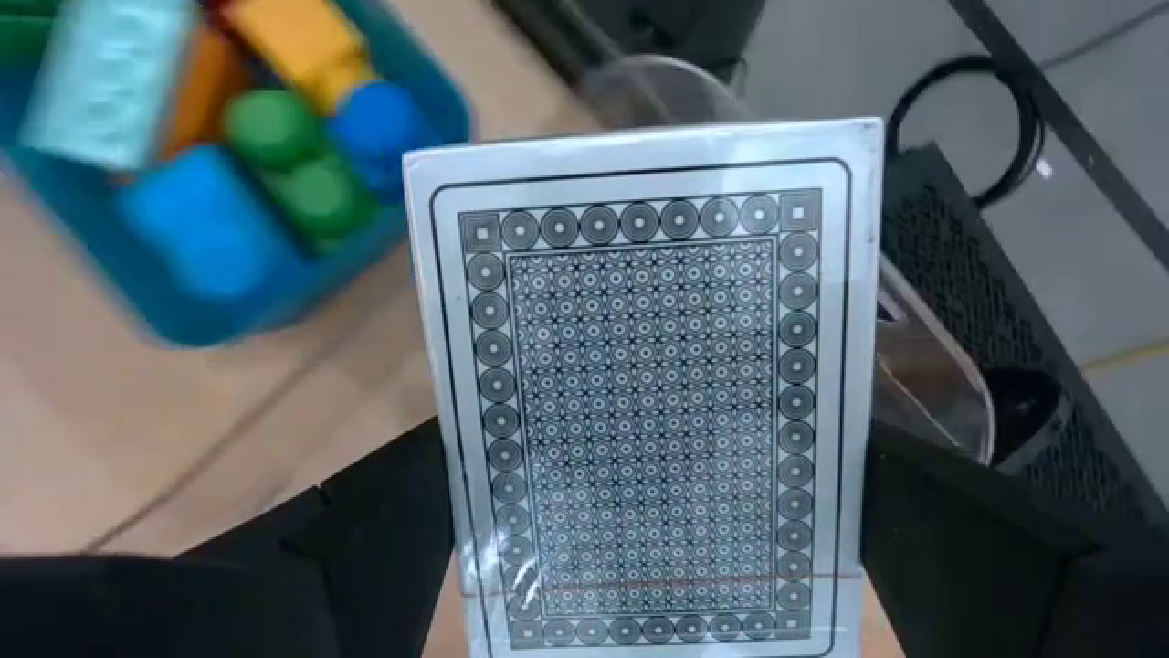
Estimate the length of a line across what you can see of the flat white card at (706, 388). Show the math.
Real size ≈ 6.4 cm
Opposite edges: (437, 388), (870, 388)
Size in pixels = 870 - 437 = 433 px
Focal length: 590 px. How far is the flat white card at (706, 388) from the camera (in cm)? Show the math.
Distance from the camera = focal length × real size / size in pixels = 590 × 6.4 / 433 = 8.7 cm
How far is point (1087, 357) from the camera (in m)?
1.342
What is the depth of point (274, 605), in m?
0.051
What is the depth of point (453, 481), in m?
0.092
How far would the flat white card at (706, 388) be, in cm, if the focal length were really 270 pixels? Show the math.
Distance from the camera = focal length × real size / size in pixels = 270 × 6.4 / 433 = 4.0 cm
